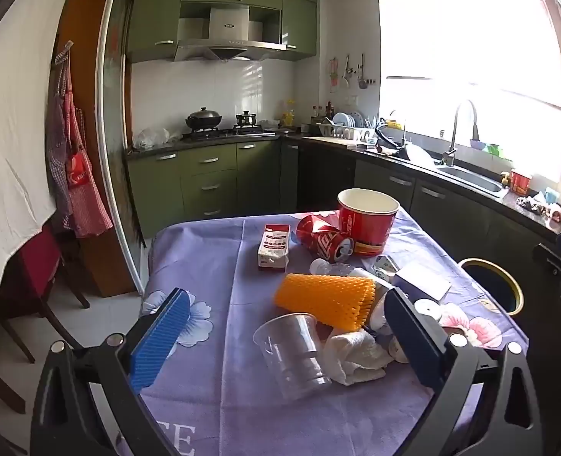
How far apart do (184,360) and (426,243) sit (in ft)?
1.818

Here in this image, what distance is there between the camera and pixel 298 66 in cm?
212.2

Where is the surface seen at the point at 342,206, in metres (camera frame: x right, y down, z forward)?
(0.119, -0.040, 0.441)

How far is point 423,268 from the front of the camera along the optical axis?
0.983 ft

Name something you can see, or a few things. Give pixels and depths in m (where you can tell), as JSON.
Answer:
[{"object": "red can", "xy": [325, 239], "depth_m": 0.425}, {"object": "crumpled white tissue", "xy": [355, 358], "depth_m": 0.237}, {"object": "small carton", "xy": [274, 247], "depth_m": 0.438}, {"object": "orange foam net", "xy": [327, 298]}, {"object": "clear plastic cup", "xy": [292, 352]}, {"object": "chair", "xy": [32, 281]}]

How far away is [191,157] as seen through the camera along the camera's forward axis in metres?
1.644

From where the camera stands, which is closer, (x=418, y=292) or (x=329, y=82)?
(x=418, y=292)

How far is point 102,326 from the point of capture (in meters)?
1.006

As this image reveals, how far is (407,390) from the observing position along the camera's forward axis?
204mm

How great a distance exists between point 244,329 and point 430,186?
0.948 m

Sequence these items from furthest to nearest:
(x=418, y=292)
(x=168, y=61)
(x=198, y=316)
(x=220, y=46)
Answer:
(x=168, y=61)
(x=220, y=46)
(x=198, y=316)
(x=418, y=292)

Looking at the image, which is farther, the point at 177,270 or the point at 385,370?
the point at 177,270

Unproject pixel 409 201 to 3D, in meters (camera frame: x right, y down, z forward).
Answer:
(0.605, -0.122, 0.989)

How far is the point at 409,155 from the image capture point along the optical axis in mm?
1076

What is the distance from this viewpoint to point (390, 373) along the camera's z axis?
23.0 centimetres

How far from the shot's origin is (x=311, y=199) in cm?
172.8

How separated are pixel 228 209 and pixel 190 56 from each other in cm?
146.6

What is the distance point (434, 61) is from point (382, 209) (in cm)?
151.4
